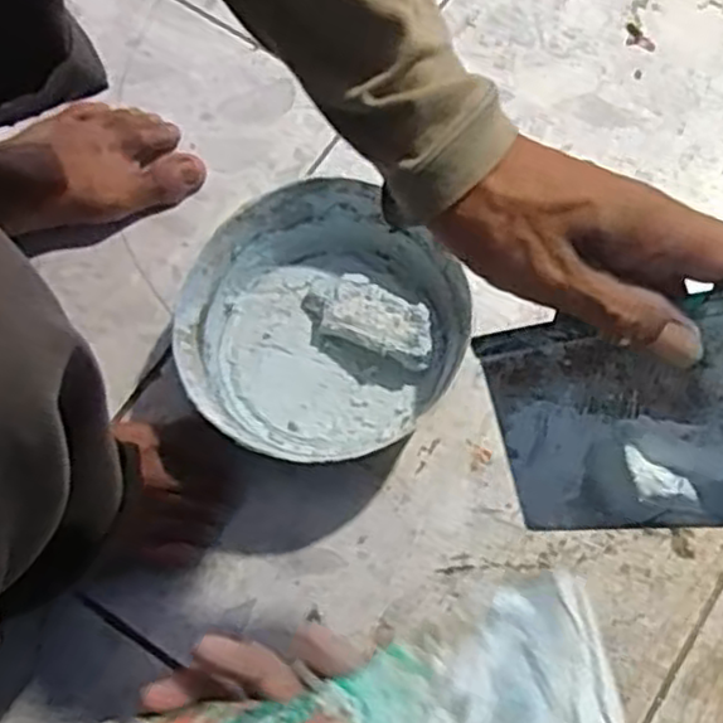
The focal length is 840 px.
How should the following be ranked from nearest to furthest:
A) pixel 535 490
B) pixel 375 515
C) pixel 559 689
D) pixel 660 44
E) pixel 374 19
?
pixel 374 19 < pixel 559 689 < pixel 535 490 < pixel 375 515 < pixel 660 44

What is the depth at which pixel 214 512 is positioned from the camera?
552 millimetres

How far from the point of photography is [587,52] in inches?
26.05

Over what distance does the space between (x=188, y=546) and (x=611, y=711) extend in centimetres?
32.8

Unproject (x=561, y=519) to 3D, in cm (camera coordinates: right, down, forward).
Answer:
(8.6, 6.9, 35.6)

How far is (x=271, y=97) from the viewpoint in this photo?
0.669m

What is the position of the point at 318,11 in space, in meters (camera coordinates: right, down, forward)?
(-0.014, -0.117, 0.287)

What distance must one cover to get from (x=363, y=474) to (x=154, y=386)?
0.160 meters

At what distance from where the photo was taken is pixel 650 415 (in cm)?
31.8

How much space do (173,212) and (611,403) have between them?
41.3 cm

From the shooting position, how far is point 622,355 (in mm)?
319

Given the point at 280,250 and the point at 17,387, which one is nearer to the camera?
the point at 17,387

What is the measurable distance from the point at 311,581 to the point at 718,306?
0.351 meters

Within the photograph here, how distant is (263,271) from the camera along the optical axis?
61.2 cm

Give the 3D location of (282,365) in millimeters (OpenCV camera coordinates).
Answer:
(-53, 3, 593)

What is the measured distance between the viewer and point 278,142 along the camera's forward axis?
2.154ft

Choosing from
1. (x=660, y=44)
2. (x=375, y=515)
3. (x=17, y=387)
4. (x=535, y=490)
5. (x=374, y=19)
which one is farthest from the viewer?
(x=660, y=44)

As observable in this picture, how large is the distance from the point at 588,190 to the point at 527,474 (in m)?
0.133

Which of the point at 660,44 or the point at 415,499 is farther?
the point at 660,44

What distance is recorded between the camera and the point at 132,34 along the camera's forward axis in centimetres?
69.9

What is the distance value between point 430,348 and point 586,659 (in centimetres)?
27.9

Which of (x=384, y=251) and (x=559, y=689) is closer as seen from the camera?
(x=559, y=689)

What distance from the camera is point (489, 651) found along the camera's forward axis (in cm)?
31.9
